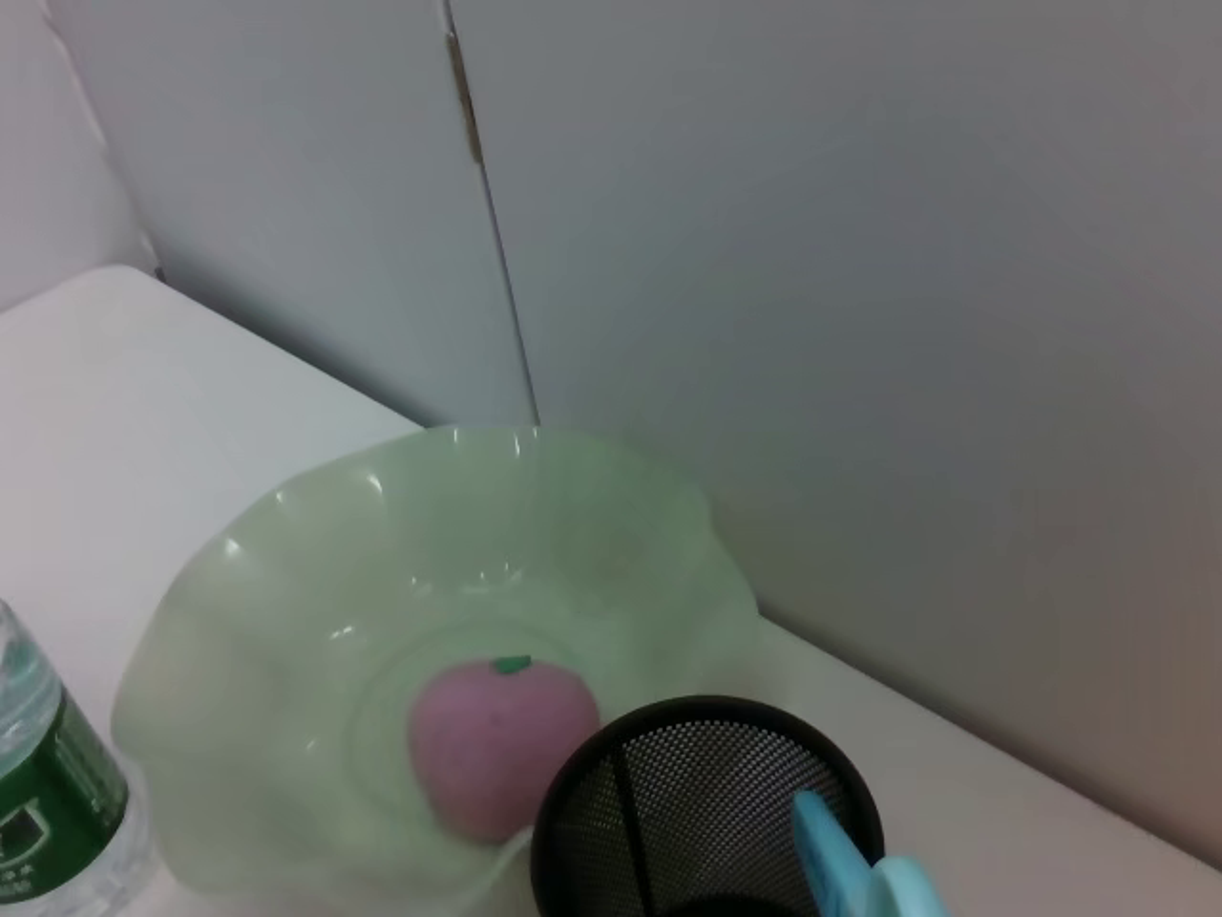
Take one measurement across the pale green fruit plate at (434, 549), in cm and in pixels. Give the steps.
Real size ≈ 21.4 cm
Edges: (173, 869), (638, 455)
Apparent size = √((638 − 173)² + (869 − 455)²) = 623 px
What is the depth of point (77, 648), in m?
0.490
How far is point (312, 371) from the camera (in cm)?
62.7
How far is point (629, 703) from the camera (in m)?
0.428
